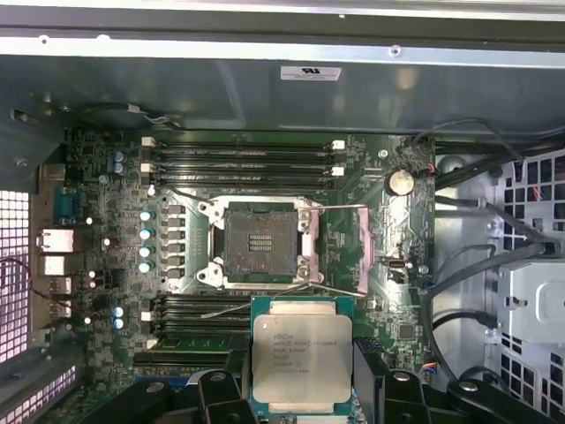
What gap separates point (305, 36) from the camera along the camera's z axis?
5.44 inches

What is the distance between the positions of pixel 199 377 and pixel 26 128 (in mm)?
190

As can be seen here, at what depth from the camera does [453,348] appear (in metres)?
0.305

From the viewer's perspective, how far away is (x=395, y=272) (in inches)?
11.37

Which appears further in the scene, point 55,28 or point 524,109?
point 524,109

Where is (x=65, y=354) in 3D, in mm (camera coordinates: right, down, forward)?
(-168, 107, 268)

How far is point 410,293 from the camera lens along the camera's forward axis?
11.41 inches

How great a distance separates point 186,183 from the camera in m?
0.286

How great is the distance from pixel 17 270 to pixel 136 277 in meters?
0.080

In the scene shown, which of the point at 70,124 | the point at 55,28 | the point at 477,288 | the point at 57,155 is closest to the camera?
the point at 55,28

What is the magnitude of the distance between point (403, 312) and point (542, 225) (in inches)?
4.78

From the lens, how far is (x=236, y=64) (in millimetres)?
167

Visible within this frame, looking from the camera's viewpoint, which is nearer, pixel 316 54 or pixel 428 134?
pixel 316 54

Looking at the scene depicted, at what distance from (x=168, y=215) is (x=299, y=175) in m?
0.113

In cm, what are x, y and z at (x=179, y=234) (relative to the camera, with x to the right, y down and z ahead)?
(-8.3, 1.5, 28.2)

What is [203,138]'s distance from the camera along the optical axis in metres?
0.287

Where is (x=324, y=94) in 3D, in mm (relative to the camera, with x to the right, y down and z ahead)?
(25, -72, 208)

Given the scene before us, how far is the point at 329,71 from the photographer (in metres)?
0.176

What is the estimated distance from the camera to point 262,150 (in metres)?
0.287

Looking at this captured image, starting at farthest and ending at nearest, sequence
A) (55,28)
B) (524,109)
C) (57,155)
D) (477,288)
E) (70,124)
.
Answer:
1. (477,288)
2. (57,155)
3. (70,124)
4. (524,109)
5. (55,28)

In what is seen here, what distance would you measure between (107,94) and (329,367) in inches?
7.99

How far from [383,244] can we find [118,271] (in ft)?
0.720

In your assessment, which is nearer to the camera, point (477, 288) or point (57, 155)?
point (57, 155)
